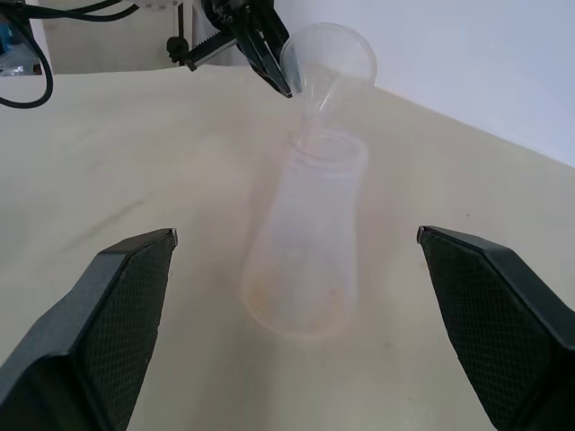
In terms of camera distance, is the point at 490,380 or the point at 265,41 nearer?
the point at 490,380

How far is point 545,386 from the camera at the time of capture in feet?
0.188

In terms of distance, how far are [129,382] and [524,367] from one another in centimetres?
7.3

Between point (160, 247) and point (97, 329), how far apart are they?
0.102 ft

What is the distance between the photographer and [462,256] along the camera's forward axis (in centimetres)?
7.9

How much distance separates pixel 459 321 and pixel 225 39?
292mm

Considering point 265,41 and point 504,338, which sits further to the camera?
point 265,41

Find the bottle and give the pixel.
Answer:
(305,242)

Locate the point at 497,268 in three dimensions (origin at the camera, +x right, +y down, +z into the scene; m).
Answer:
(0.042, 0.011, 0.069)

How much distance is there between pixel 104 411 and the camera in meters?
0.062

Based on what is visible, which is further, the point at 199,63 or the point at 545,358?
the point at 199,63

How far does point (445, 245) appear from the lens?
0.286ft

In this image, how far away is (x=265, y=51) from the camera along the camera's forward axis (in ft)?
0.980

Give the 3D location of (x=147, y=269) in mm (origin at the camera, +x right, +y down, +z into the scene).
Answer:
(-30, 12, 79)

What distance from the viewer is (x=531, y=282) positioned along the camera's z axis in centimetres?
6.5

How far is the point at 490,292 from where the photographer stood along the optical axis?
6.9 centimetres

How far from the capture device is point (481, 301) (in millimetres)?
72
